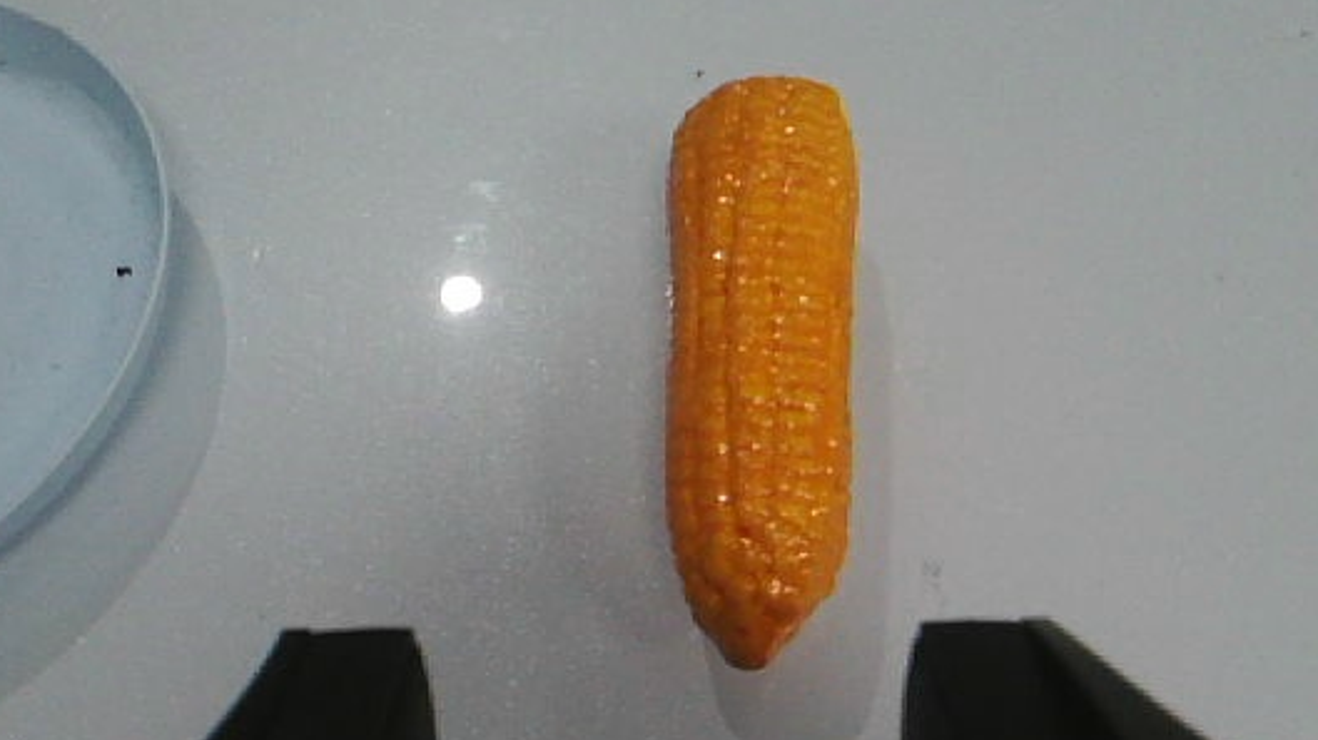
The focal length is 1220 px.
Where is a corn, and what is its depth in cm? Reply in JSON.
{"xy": [763, 153], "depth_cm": 26.8}
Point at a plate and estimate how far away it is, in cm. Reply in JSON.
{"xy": [6, 173], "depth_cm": 32.9}
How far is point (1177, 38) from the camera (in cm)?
33.6
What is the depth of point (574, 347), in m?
0.300
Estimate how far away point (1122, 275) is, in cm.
30.4
